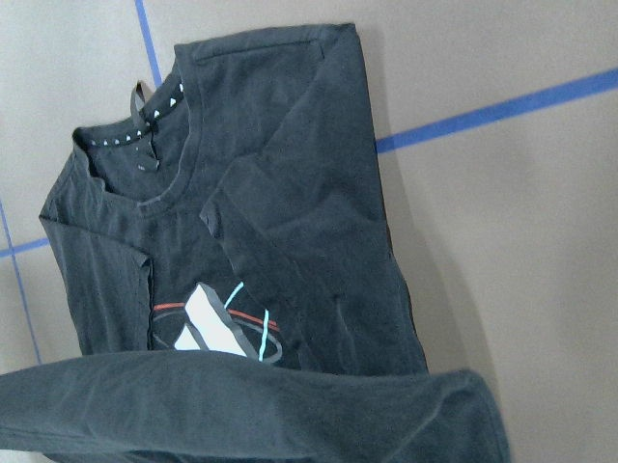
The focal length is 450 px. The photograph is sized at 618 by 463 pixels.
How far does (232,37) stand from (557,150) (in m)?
0.25

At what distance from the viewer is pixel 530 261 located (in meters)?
0.26

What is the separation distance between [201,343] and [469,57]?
34.2cm

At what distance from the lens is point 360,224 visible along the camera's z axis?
31.6cm

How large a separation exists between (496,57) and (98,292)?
1.582 feet

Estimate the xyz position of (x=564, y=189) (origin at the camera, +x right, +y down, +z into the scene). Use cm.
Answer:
(14.2, -2.3, 24.9)

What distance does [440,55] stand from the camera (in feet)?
0.90

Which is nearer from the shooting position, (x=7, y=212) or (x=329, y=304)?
(x=329, y=304)

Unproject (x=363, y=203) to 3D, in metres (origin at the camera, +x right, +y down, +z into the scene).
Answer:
(0.037, -0.019, 0.311)

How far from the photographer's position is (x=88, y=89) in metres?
0.48

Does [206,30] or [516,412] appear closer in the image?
[516,412]

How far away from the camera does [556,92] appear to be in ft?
0.80

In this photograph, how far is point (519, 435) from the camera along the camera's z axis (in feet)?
0.92

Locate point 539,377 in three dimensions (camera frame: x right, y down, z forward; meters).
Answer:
(0.139, 0.089, 0.270)

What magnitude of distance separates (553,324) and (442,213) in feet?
0.30

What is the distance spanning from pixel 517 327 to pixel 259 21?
283 millimetres

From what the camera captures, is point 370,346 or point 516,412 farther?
point 370,346

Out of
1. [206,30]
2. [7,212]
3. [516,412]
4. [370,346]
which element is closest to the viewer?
[516,412]

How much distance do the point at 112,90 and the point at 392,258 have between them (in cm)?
33.9

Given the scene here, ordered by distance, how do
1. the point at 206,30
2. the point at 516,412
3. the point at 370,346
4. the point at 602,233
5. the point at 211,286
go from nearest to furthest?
the point at 602,233
the point at 516,412
the point at 370,346
the point at 206,30
the point at 211,286

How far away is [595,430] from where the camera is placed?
25.9cm

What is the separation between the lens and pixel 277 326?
0.38m

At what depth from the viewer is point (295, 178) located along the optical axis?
335 mm
